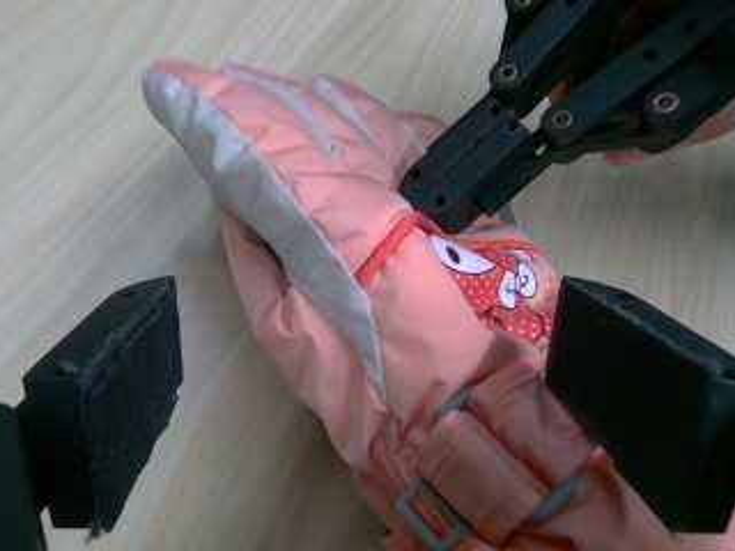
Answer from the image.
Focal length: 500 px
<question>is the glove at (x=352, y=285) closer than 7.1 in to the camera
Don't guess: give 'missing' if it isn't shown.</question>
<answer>Yep</answer>
